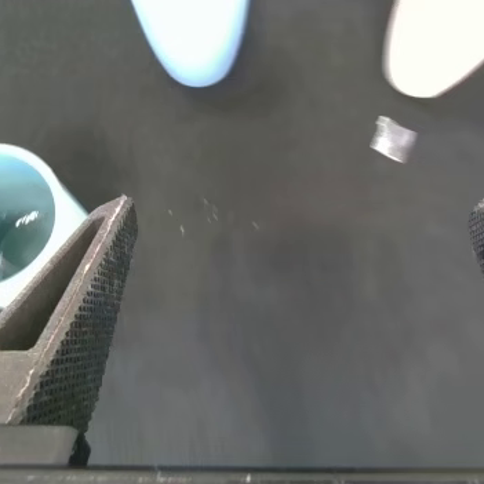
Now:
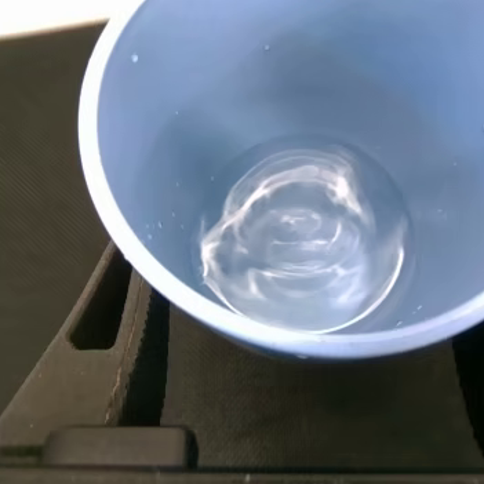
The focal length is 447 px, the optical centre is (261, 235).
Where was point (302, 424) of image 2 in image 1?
[201, 116]
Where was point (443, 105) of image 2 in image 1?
out of view
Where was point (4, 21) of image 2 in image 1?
out of view
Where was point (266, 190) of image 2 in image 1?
out of view
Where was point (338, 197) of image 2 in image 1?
out of view
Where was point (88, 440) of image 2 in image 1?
on the gripper
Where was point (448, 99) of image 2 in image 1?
out of view
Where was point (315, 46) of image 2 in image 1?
out of view
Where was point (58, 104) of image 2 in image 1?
out of view
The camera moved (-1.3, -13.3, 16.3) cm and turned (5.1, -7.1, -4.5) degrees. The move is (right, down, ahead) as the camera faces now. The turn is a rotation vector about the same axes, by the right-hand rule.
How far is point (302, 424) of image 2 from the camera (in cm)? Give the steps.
Match in image 1: (201, 116)
Lens distortion: small
Corrected for the turn = (201, 116) rotated by (-5.1, 7.1, 4.5) degrees = (265, 156)
Shift in y = 156 - 424 = -268 px
Pixels from centre = 156 - 235 = -79 px
Depth = (focal length * move down - pixels from centre * move ahead) / shift = (447 * (-13.3) - (-79) * 16.3) / (-268) = (-5945.1 - (-1287.7)) / (-268) = -4657.4 / (-268) = 17.4 cm
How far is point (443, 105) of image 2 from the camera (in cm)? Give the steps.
Match in image 1: out of view, so can't triangulate
Depth by eye ~ 10.9 cm
